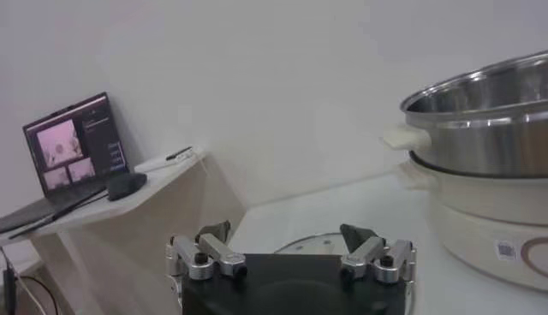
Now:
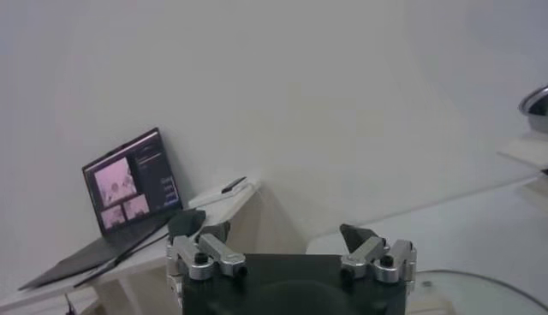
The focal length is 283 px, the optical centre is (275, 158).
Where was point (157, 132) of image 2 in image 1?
[106, 96]
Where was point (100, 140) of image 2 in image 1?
[44, 100]
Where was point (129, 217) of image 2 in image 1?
[74, 180]
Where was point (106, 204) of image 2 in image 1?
[49, 165]
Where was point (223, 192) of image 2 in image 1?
[167, 159]
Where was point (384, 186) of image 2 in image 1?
[315, 163]
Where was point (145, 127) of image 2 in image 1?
[93, 90]
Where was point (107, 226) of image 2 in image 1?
[50, 187]
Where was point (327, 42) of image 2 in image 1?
[273, 26]
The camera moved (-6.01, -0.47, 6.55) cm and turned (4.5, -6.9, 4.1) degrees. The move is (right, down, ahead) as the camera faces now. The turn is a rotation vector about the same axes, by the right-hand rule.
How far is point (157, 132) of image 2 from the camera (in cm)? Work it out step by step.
Match in image 1: (106, 96)
Lens distortion: small
Corrected for the turn = (106, 96) rotated by (-4.5, 6.9, -4.1) degrees = (148, 132)
Disparity in x = 148 - 157 = -9 px, too small to triangulate
Estimated depth ≈ 82.2 cm
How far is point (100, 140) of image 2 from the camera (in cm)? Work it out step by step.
Match in image 1: (44, 100)
Lens distortion: small
Corrected for the turn = (44, 100) rotated by (-4.5, 6.9, -4.1) degrees = (95, 141)
Disparity in x = 95 - 100 = -5 px, too small to triangulate
Estimated depth ≈ 90.4 cm
